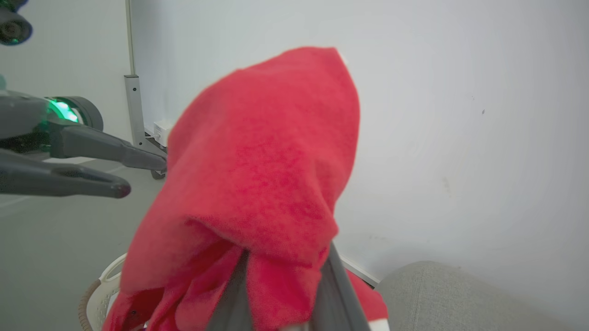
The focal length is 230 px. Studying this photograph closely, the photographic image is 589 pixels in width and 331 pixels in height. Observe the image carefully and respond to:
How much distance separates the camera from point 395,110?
1.575 feet

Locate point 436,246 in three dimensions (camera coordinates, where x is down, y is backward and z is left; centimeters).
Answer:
(15.3, -52.3, -34.0)

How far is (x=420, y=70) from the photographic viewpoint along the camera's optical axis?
16.81 inches

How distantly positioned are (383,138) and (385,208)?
0.577 feet

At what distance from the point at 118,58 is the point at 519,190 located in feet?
3.548

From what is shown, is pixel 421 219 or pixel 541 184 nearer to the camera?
pixel 541 184

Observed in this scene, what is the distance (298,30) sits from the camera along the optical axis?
513mm

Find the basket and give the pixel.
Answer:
(99,287)

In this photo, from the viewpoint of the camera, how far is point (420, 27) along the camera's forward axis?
0.404 meters

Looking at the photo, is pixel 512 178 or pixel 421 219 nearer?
pixel 512 178

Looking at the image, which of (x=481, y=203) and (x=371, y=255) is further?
(x=371, y=255)

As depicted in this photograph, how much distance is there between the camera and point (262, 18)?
0.548 metres

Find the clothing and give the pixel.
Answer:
(258, 174)

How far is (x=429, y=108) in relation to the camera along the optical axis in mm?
449

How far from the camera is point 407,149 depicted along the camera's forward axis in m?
0.498

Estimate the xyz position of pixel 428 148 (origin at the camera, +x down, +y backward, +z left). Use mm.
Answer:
(-73, -479, -291)

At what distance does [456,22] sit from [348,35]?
0.198 metres

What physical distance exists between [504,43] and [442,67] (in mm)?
94

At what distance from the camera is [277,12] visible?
52.5 cm
